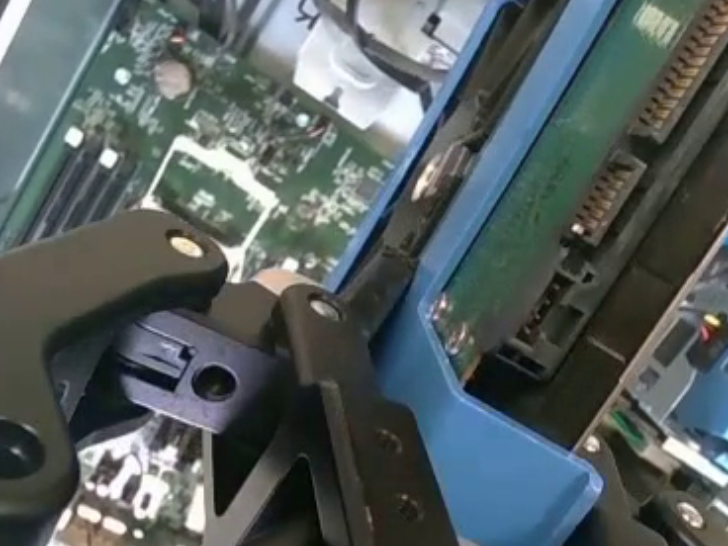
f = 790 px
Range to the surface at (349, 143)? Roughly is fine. Depth: 48 centimetres.
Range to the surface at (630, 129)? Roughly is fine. Depth: 12 centimetres.
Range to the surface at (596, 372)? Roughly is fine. Depth: 12 centimetres.
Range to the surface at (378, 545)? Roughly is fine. Depth: 7 centimetres.
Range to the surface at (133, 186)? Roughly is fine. Depth: 48 centimetres.
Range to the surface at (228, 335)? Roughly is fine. Depth: 11 centimetres.
